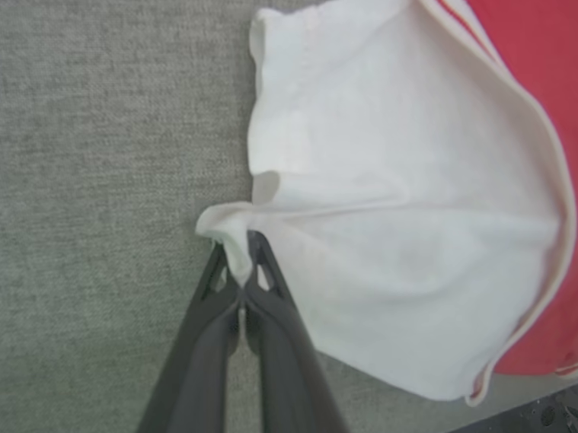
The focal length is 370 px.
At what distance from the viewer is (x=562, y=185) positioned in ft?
0.483

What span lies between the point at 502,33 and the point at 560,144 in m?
0.048

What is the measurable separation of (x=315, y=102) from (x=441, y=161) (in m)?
0.049

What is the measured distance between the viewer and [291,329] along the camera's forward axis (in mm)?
72

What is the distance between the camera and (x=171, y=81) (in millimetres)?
98

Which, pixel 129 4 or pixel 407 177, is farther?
pixel 407 177

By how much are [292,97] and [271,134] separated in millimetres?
12

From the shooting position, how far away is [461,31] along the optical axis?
0.120 meters

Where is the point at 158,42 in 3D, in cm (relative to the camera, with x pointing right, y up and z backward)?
(-3.5, 4.7, -9.5)

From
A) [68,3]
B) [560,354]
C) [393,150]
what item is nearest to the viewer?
[68,3]

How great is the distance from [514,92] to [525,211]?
1.63 inches

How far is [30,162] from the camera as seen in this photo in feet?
0.283

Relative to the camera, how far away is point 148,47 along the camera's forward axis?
9.4cm

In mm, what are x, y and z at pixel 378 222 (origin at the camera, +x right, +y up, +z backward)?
(27, -2, -118)

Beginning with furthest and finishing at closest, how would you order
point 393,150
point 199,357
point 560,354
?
point 560,354, point 393,150, point 199,357

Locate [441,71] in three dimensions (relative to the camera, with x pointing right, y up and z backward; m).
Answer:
(0.048, 0.046, -0.126)

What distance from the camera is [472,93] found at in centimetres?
13.1

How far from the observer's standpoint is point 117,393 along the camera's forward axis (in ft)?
0.348

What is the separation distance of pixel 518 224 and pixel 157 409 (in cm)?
13.3

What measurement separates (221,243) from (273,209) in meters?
0.019

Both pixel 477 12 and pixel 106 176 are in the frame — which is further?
pixel 477 12

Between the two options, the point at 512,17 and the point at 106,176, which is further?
the point at 512,17

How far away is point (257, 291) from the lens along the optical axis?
8.0cm
